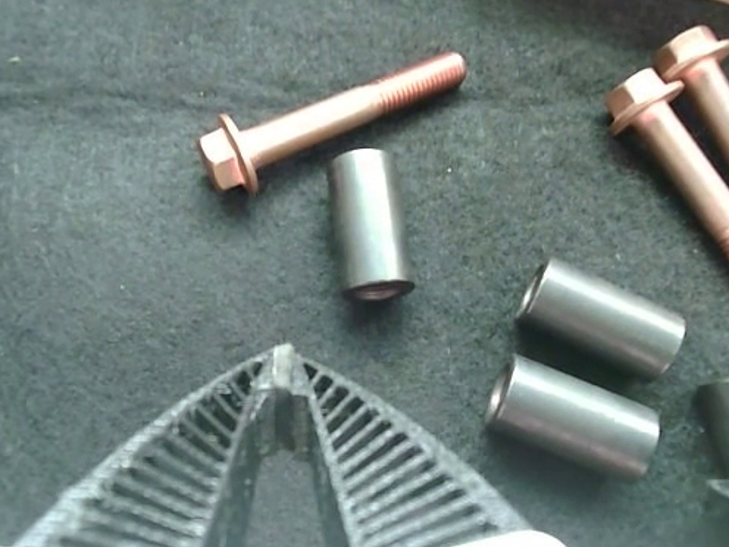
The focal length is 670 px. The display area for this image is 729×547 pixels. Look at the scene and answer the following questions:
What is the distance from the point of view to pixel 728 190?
0.554ft

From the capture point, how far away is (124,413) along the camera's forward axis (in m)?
0.14

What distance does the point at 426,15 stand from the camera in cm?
17.4

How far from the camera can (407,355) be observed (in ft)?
0.51

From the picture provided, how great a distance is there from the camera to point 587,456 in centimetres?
14.9

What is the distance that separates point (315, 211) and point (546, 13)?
0.274 feet

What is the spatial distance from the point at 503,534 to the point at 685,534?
8.7 cm

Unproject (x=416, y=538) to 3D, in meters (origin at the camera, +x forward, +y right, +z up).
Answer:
(0.088, 0.007, -0.034)

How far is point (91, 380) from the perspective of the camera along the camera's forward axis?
0.472 feet

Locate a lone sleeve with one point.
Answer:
[372, 224]

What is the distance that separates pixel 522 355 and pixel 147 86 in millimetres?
110

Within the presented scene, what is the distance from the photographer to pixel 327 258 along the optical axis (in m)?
0.16

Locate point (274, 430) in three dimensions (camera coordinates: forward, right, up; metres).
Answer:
(0.124, -0.017, -0.029)

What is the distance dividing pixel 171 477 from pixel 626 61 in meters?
0.15

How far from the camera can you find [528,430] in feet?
0.48
